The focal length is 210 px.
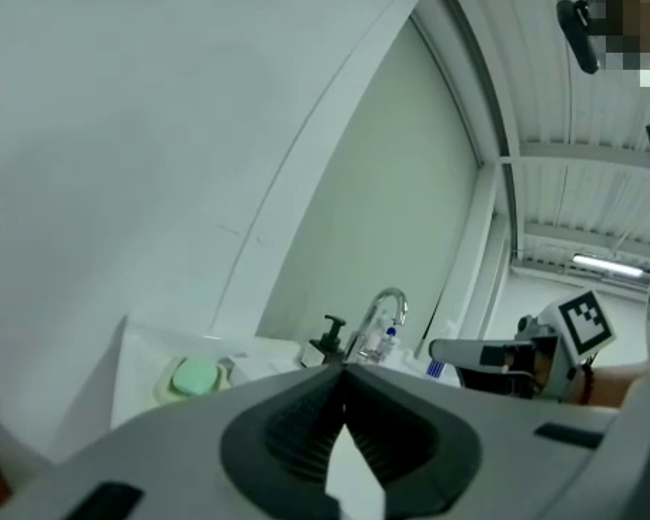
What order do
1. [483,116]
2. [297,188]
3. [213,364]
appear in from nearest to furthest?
1. [213,364]
2. [297,188]
3. [483,116]

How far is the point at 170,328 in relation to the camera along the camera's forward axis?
1.056 feet

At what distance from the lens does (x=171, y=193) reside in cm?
30.7

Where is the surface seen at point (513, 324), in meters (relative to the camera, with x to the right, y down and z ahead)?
(3.710, 1.299, 3.246)

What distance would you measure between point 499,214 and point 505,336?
265.4 cm

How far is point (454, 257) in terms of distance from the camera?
1633 mm

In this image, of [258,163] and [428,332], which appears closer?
[258,163]

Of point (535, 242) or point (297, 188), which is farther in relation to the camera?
point (535, 242)

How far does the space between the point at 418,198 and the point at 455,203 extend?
628 mm

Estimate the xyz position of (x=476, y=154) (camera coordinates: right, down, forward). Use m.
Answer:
(1.408, -1.007, 1.612)

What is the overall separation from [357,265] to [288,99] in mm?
637

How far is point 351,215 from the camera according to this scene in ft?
2.615

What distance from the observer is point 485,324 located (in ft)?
8.801

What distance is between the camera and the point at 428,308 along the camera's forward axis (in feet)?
4.864

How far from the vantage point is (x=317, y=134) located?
44.3 centimetres

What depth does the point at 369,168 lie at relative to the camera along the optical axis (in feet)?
2.670

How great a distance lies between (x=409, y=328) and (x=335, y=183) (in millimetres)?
1093

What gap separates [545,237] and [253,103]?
3994mm

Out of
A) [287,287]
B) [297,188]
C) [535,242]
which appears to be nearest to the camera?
[297,188]

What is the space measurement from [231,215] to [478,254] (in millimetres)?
1865

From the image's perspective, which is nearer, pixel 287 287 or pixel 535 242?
pixel 287 287

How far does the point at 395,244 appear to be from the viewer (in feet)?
3.343

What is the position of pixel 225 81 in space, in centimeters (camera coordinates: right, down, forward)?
(-18.5, -31.8, 30.8)
